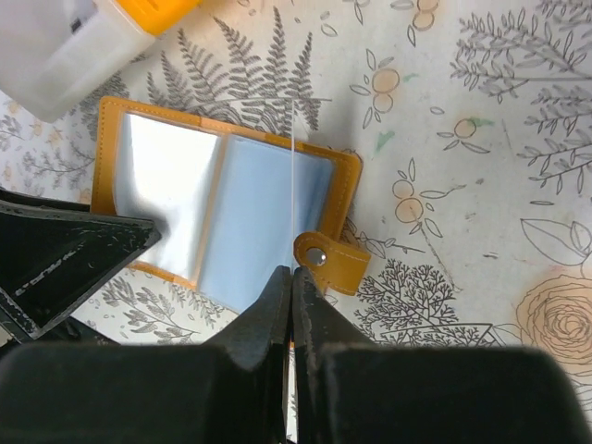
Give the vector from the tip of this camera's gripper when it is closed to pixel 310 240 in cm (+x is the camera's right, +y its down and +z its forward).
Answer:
(0.7, -1.2, 2.8)

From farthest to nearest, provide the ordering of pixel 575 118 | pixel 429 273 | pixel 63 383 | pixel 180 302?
pixel 180 302 → pixel 429 273 → pixel 575 118 → pixel 63 383

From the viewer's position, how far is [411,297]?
184mm

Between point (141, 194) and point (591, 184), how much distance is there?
22.4 cm

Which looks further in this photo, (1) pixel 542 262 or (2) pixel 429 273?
(2) pixel 429 273

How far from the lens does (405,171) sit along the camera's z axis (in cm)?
18.3

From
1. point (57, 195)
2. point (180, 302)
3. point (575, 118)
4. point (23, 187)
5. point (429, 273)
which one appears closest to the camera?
point (575, 118)

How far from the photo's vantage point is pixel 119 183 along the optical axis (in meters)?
0.243

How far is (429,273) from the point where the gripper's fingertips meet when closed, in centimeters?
6.8

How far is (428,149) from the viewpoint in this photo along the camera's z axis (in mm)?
177

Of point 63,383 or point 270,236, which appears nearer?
point 63,383

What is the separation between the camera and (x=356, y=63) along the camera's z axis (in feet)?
0.632

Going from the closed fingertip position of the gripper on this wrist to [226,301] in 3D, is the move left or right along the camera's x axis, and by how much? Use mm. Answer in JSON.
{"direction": "left", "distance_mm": 40}

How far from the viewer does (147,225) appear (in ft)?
0.761

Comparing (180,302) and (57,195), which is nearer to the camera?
(180,302)

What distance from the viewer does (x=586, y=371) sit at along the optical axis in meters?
0.151

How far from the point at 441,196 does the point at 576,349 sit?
0.257 ft

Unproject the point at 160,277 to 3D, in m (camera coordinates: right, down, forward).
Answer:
(-0.089, 0.036, 0.260)

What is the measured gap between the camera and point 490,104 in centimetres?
16.4

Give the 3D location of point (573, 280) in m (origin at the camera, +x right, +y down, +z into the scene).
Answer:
(0.106, 0.023, 0.152)

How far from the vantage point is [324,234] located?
0.199 m

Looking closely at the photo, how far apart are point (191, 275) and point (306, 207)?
90 mm

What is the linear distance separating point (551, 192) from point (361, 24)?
113mm

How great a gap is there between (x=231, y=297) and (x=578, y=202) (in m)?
0.173

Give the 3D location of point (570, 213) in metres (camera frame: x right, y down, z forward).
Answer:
(0.105, -0.003, 0.151)

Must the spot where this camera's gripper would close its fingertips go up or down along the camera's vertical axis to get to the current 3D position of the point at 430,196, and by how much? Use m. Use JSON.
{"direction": "up", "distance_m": 0.031}

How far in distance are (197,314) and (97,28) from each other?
0.178m
